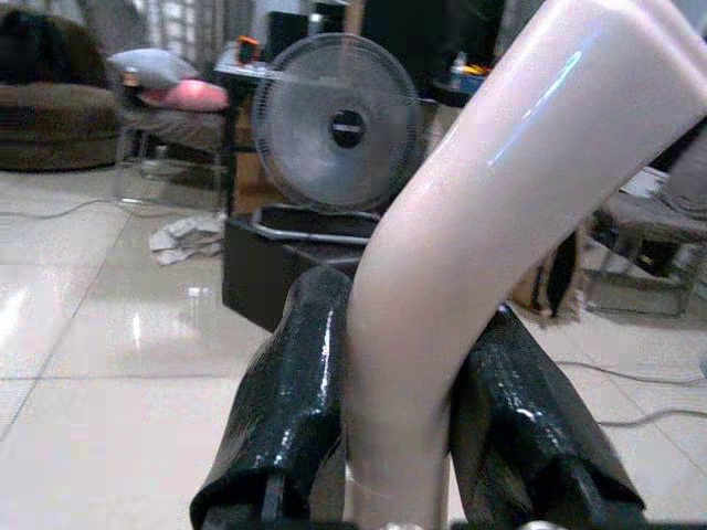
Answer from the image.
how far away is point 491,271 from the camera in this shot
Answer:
6.2cm
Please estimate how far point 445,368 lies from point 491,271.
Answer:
1.7cm
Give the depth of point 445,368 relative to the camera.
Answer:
6.7cm
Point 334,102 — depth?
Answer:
101.9cm
